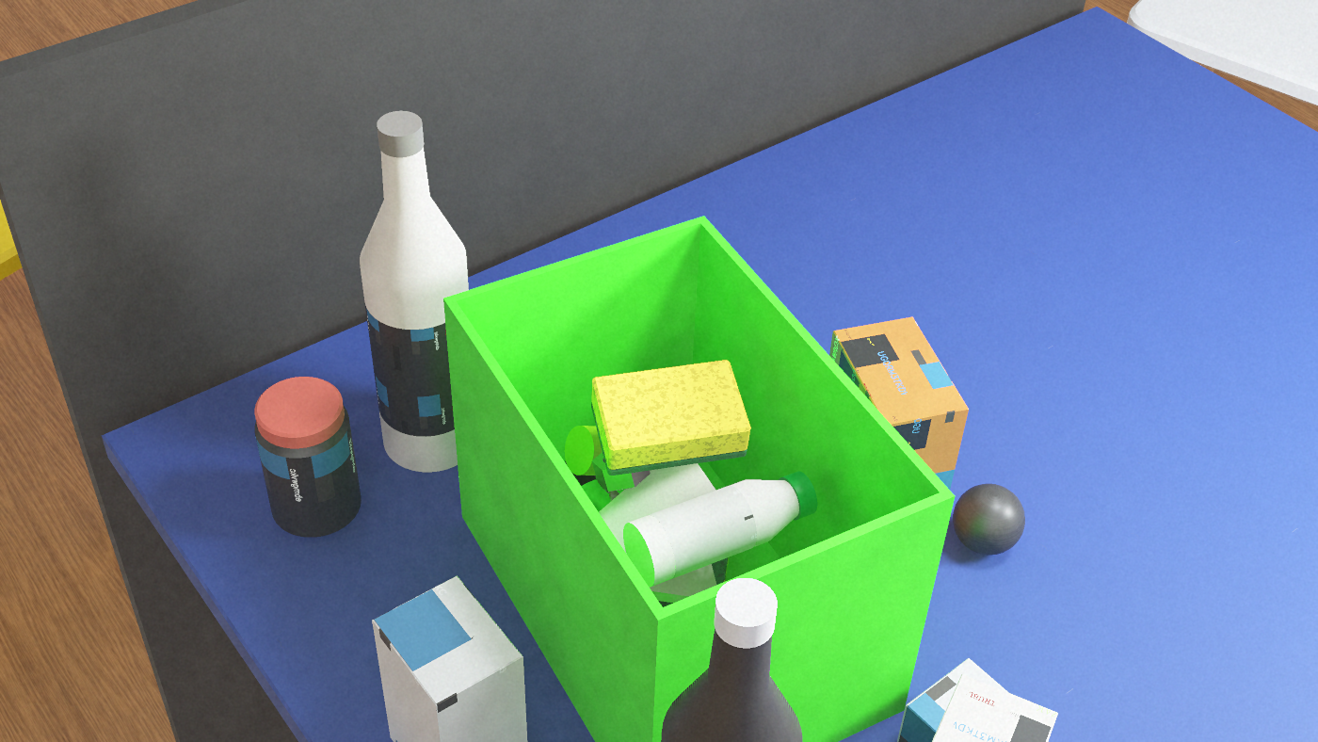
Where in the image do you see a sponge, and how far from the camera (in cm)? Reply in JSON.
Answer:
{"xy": [669, 417], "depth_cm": 102.9}

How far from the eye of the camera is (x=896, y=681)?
1046 mm

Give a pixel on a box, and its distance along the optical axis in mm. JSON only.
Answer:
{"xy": [449, 670], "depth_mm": 937}

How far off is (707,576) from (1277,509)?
46.6 cm

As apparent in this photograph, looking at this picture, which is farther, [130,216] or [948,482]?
[130,216]

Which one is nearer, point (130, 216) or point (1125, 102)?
point (130, 216)

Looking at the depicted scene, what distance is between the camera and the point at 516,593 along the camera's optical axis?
112.0 centimetres

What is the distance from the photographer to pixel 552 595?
103.5 centimetres

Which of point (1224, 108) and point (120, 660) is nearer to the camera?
point (1224, 108)

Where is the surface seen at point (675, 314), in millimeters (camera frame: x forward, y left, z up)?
(1159, -12, 41)

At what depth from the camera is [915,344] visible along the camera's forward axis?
1094mm

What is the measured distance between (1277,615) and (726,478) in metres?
0.42

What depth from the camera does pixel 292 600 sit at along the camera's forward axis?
1.13 meters

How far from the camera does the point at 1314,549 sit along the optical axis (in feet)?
3.93

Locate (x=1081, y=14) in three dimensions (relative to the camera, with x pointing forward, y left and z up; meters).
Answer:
(1.761, -0.474, 0.400)

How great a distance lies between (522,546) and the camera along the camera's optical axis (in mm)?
1065

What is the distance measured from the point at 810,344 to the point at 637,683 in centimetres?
24.9

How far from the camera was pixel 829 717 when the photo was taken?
3.385 feet

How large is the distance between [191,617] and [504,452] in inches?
23.00
